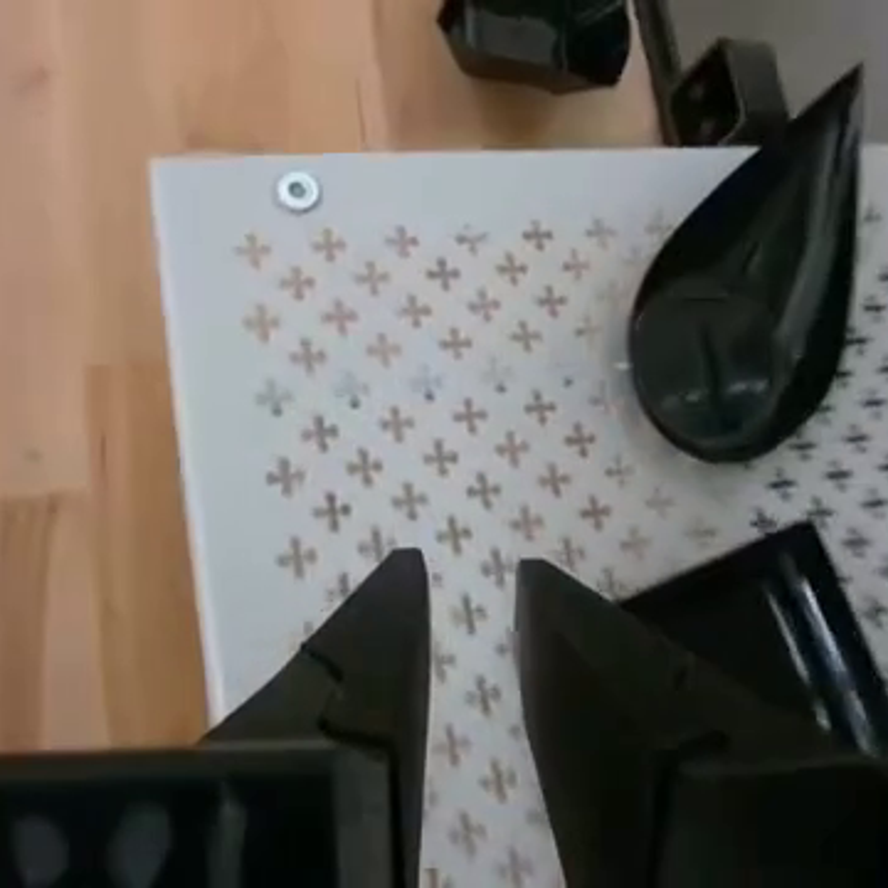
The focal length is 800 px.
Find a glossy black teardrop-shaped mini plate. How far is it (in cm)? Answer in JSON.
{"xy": [743, 294], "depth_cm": 17.2}
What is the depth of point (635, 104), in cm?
39.2
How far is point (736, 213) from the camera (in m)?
0.177
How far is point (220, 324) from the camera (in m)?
0.159
